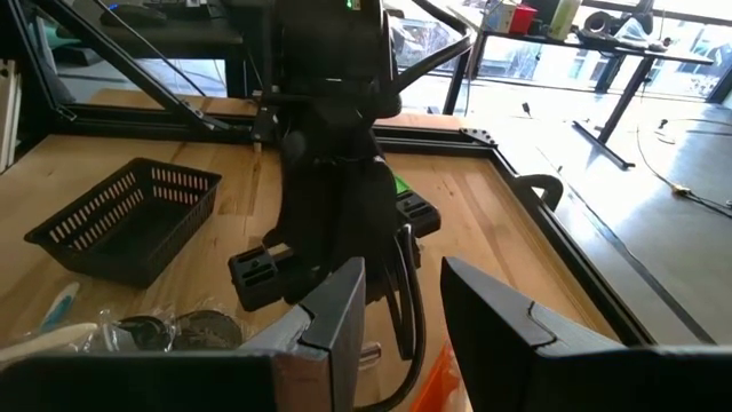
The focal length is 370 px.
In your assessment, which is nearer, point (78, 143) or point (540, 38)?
point (78, 143)

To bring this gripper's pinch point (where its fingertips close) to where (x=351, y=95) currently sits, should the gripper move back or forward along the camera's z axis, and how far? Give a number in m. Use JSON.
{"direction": "forward", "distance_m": 0.112}

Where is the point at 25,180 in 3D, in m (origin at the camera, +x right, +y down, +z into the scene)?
(-0.442, -0.032, 0.465)

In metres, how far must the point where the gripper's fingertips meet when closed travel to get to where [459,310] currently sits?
0.024

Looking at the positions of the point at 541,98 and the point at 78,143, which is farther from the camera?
the point at 541,98

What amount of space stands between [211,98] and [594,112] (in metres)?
3.878

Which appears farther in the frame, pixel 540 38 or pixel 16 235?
pixel 540 38

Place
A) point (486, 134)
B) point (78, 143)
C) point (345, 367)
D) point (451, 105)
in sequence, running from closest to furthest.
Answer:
1. point (345, 367)
2. point (78, 143)
3. point (486, 134)
4. point (451, 105)

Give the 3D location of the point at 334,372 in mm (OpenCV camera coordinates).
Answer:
(-6, 27, 60)

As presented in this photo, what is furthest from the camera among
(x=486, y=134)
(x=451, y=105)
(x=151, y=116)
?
(x=451, y=105)

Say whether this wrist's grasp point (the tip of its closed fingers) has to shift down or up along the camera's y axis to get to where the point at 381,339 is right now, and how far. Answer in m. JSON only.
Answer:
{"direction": "down", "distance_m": 0.112}

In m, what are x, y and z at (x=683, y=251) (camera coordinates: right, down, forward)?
(1.699, 0.252, 2.005)

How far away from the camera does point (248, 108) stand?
0.693 meters

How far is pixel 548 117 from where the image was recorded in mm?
3450

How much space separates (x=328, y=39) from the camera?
0.700 ft

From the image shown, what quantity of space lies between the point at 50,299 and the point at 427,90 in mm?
3201

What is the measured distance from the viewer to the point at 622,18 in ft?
8.048

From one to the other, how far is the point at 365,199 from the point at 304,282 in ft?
0.391

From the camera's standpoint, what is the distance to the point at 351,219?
205mm

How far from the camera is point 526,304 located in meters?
0.073

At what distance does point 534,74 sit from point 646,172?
4.361ft

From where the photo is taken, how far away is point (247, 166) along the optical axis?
1.848 feet

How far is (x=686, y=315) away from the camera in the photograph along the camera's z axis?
1614mm

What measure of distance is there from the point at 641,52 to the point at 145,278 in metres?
2.977

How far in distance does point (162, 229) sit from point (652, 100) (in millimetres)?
4696

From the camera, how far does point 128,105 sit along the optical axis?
2.026 feet

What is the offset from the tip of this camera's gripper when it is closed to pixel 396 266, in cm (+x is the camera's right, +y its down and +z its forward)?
(0.5, 2.2, 13.5)
